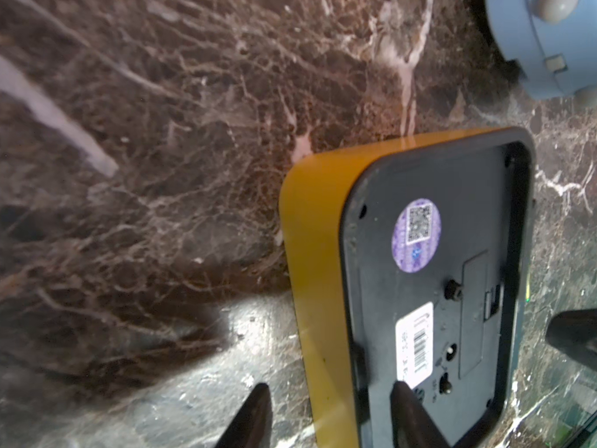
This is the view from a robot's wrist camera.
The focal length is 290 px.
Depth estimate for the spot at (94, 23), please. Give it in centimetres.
Maybe 7.8 cm.
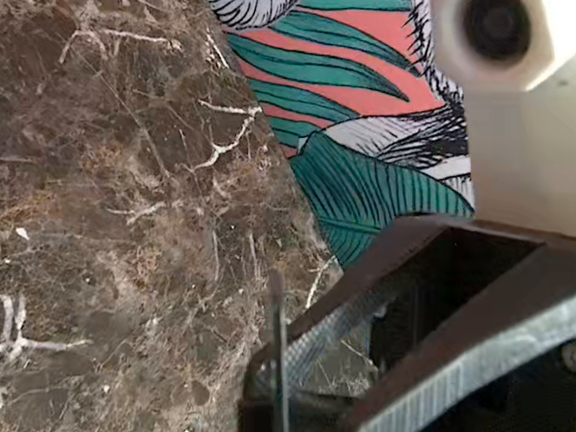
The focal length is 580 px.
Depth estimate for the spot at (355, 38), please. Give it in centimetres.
Maybe 67.3 cm.
